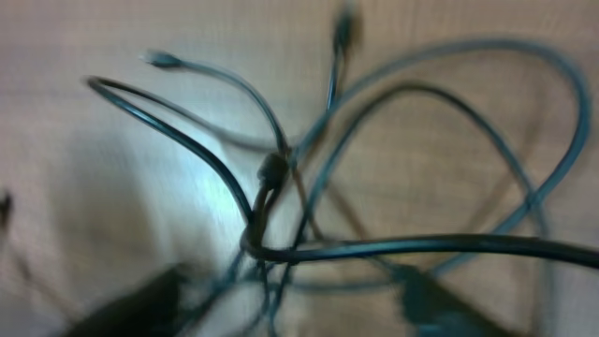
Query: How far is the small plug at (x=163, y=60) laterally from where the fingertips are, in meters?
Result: left 0.099 m
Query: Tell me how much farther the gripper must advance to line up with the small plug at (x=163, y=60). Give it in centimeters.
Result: approx. 16.2 cm
